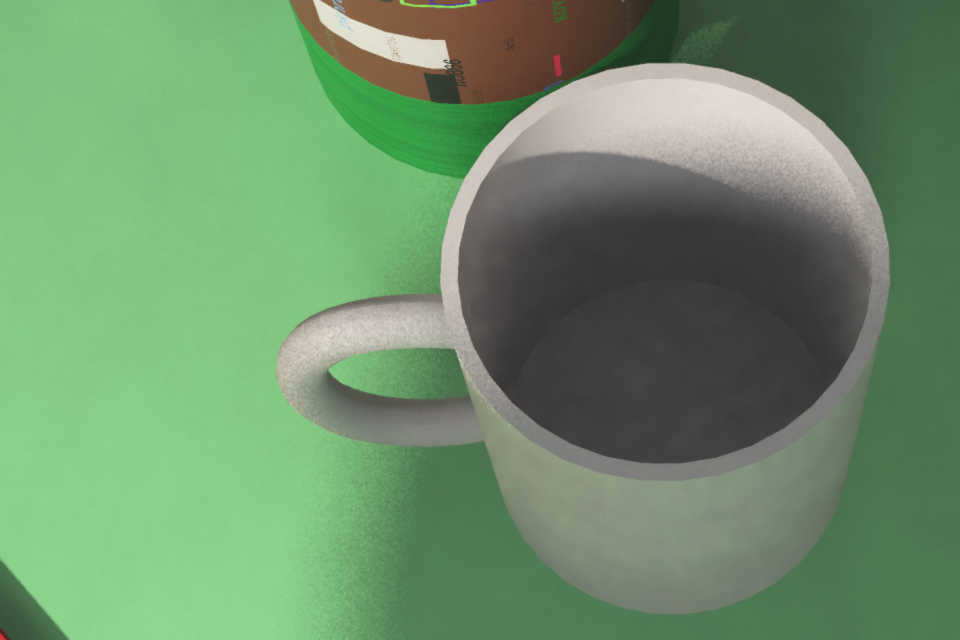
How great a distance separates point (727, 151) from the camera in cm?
40.9

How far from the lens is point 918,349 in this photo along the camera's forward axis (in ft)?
1.552

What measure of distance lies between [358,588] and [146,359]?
0.238 feet

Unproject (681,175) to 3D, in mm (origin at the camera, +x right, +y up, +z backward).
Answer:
(39, 28, -425)

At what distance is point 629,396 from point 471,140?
66 mm

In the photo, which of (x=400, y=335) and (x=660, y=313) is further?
(x=660, y=313)

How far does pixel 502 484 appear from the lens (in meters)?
0.438

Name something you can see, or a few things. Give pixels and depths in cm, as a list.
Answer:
- mug (641,333): 47.6 cm

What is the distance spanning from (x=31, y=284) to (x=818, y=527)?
0.612 ft

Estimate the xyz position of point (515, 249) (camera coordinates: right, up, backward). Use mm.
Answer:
(7, 14, -423)

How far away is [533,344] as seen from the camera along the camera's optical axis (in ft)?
1.556

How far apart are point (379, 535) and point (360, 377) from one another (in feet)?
0.119

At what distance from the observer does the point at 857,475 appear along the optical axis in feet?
1.525

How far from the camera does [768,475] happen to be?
0.372 metres

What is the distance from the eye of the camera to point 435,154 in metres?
0.487

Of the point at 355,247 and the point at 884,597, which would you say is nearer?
the point at 884,597

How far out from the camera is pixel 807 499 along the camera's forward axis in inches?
16.08
